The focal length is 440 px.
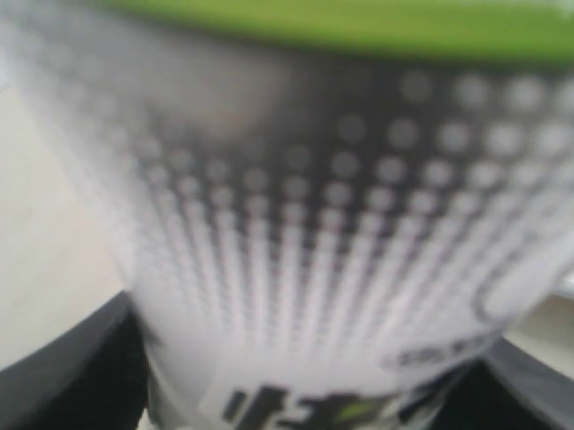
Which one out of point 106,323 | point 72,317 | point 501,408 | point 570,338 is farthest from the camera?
point 72,317

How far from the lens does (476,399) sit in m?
0.079

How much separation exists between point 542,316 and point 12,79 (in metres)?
0.414

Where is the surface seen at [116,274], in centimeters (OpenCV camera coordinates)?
(-7.5, 2.6, 19.9)

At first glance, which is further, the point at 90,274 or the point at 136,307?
the point at 90,274

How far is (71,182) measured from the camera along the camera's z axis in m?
0.253

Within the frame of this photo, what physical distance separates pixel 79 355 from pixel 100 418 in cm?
1.2

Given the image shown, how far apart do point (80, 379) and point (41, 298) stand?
5.62 inches

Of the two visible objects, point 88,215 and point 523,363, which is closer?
point 523,363

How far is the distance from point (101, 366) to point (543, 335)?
142mm

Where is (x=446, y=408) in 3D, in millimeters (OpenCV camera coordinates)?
(32, 38, 91)

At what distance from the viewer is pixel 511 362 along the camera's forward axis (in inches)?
3.18

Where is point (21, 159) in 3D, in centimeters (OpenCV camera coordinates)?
(-16.7, -3.5, 27.9)

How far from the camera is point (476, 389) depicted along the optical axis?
0.079 metres

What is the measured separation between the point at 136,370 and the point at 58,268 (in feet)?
0.431

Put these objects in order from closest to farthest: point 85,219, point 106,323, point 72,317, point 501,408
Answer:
point 501,408, point 106,323, point 72,317, point 85,219

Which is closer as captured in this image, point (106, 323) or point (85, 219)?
point (106, 323)

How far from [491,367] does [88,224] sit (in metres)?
0.201

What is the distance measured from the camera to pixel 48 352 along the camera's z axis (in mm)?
80

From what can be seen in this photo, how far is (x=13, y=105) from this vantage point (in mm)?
337

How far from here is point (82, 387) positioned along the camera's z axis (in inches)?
2.83

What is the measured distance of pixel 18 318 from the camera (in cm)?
18.7

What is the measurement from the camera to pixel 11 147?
0.291 meters
